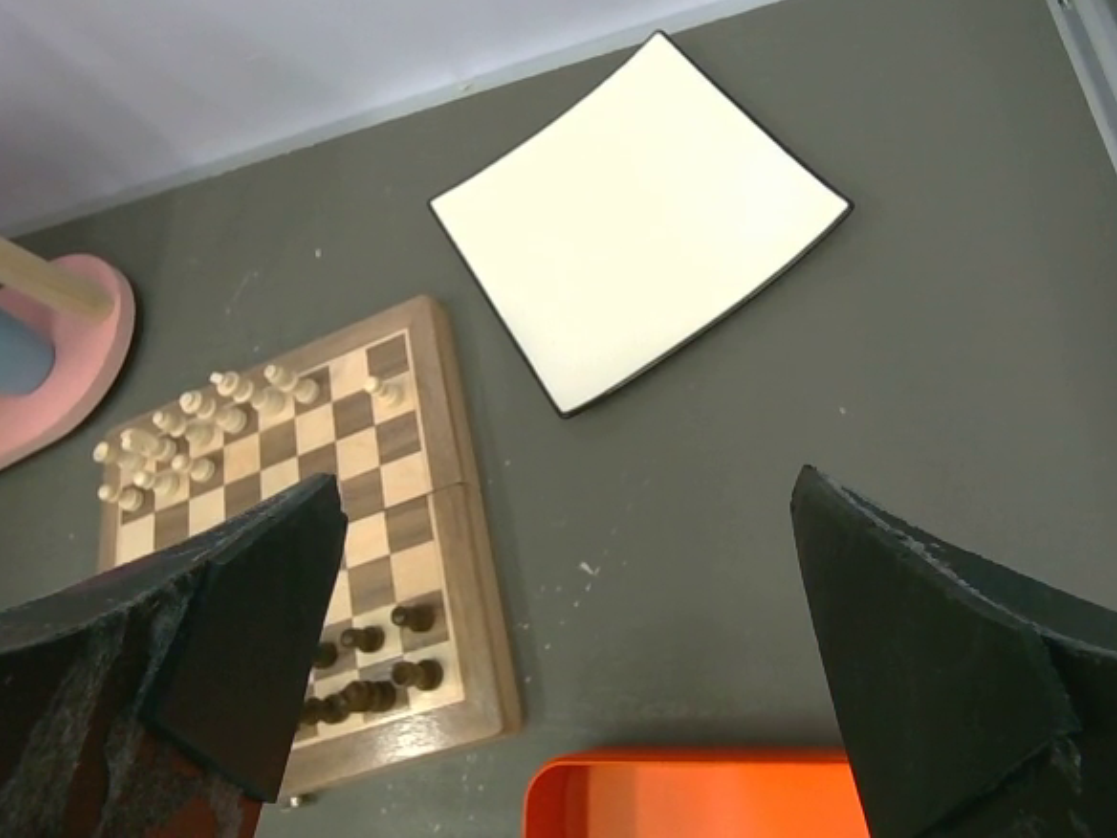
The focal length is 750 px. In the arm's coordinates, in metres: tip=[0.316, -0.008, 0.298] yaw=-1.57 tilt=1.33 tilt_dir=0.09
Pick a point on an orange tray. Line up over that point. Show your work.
Orange tray: at (591, 794)
Spot straight below the gripper: (755, 642)
Error right in the image ≈ -0.091 m
Error up in the image ≈ -0.073 m
Image right, in the arm's axes = (cos(yaw), sin(yaw)) = (cos(-1.57), sin(-1.57)) = (0.001, -1.000)
Image up, in the arm's axes = (-sin(yaw), cos(yaw)) = (1.000, 0.001)
Move = error right × image right + error up × image up = -0.091 × (0.001, -1.000) + (-0.073) × (1.000, 0.001) = (-0.073, 0.091) m
Goal = tip + move = (0.316, -0.008) + (-0.073, 0.091) = (0.243, 0.083) m
Length of the move = √((-0.073)² + 0.091²) = 0.117 m
Lined up to begin with (within 0.02 m)? 0.117 ≥ 0.02, so no
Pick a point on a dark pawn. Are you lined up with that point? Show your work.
Dark pawn: at (425, 674)
Spot straight below the gripper: (755, 642)
Error right in the image ≈ -0.175 m
Error up in the image ≈ -0.014 m
Image right, in the arm's axes = (cos(yaw), sin(yaw)) = (cos(-1.57), sin(-1.57)) = (0.001, -1.000)
Image up, in the arm's axes = (-sin(yaw), cos(yaw)) = (1.000, 0.001)
Move = error right × image right + error up × image up = -0.175 × (0.001, -1.000) + (-0.014) × (1.000, 0.001) = (-0.014, 0.175) m
Goal = tip + move = (0.316, -0.008) + (-0.014, 0.175) = (0.302, 0.167) m
Length of the move = √((-0.014)² + 0.175²) = 0.176 m
Lined up (within 0.02 m)? 0.176 ≥ 0.02, so no
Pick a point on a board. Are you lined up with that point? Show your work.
Board: at (400, 456)
Spot straight below the gripper: (755, 642)
Error right in the image ≈ -0.208 m
Error up in the image ≈ 0.118 m
Image right, in the arm's axes = (cos(yaw), sin(yaw)) = (cos(-1.57), sin(-1.57)) = (0.001, -1.000)
Image up, in the arm's axes = (-sin(yaw), cos(yaw)) = (1.000, 0.001)
Move = error right × image right + error up × image up = -0.208 × (0.001, -1.000) + 0.118 × (1.000, 0.001) = (0.118, 0.208) m
Goal = tip + move = (0.316, -0.008) + (0.118, 0.208) = (0.434, 0.200) m
Length of the move = √(0.118² + 0.208²) = 0.239 m
Lined up (within 0.02 m)? 0.239 ≥ 0.02, so no
